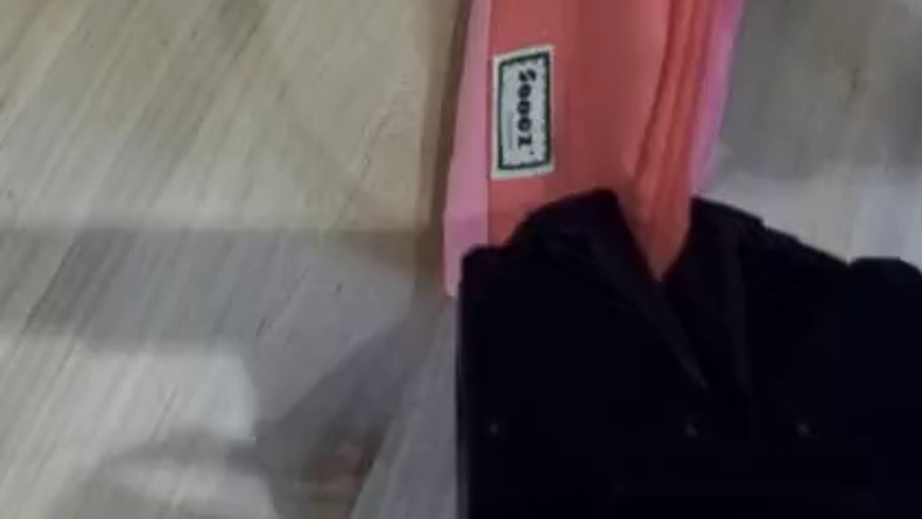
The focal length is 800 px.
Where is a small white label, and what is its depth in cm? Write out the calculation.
Pixel: (521, 67)
Opposite edges: (522, 51), (522, 175)
Size in pixels = 175 - 51 = 124 px
Physical size: about 3.4 cm
Depth = focal length * physical size / size in pixels = 800 * 3.4 / 124 = 21.9 cm
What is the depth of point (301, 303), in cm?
24.2
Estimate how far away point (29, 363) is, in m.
0.22
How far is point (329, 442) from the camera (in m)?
0.24
